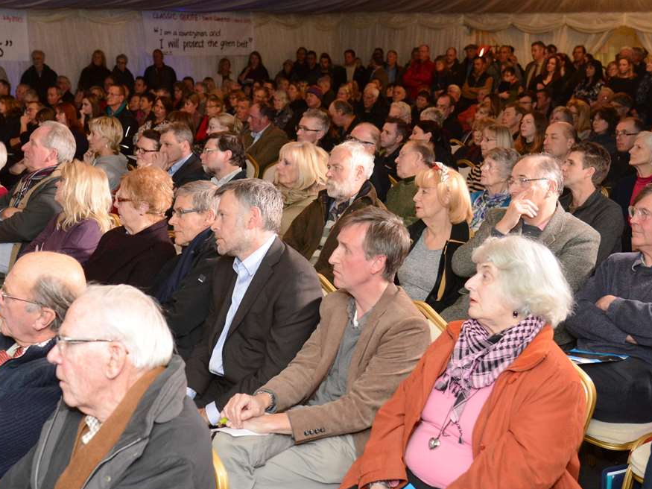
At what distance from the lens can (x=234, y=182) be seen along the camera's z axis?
10.0ft

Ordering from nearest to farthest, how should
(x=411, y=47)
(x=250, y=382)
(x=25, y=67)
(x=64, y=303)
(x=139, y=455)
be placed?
(x=139, y=455) → (x=64, y=303) → (x=250, y=382) → (x=25, y=67) → (x=411, y=47)

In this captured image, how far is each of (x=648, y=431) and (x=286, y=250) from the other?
1.31 meters

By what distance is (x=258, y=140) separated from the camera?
7.59 meters

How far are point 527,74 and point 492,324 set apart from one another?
36.9ft

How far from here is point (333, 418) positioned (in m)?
2.61

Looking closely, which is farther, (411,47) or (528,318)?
(411,47)

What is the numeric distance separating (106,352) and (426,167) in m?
3.39

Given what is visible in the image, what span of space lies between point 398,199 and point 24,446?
325 cm

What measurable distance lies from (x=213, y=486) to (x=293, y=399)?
959mm

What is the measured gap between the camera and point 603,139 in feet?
24.9

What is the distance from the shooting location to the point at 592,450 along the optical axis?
3782 mm

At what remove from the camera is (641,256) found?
332 cm

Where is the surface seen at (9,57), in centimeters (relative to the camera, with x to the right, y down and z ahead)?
(-438, -258, 1217)

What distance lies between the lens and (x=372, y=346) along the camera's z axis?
267cm

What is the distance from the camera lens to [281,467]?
258 centimetres

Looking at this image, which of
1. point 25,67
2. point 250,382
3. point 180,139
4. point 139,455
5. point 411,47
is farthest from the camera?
point 411,47

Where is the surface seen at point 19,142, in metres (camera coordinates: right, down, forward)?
(-3.00, -0.99, 8.58)

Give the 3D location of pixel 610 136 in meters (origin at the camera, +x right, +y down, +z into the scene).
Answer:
(2.33, -0.89, 7.64)

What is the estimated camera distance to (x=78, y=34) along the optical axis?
12995 mm

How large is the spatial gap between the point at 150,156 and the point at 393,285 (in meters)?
3.17
